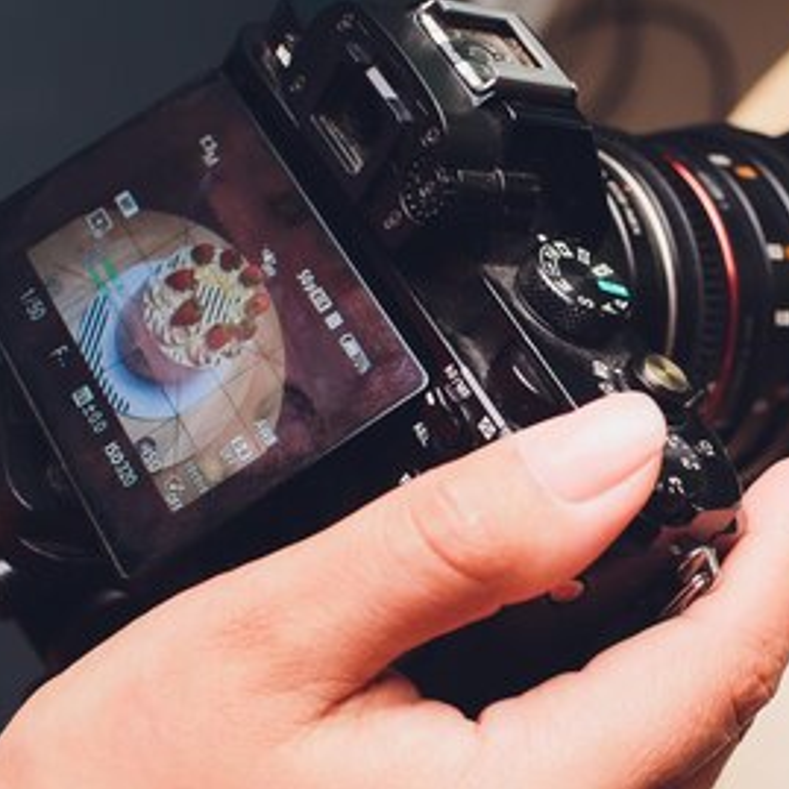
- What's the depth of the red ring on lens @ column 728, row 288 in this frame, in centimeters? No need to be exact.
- 51 cm.
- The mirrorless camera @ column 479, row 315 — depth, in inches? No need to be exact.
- Close to 18 in.
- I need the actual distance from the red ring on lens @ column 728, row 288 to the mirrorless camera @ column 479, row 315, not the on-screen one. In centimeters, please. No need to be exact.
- roughly 7 cm
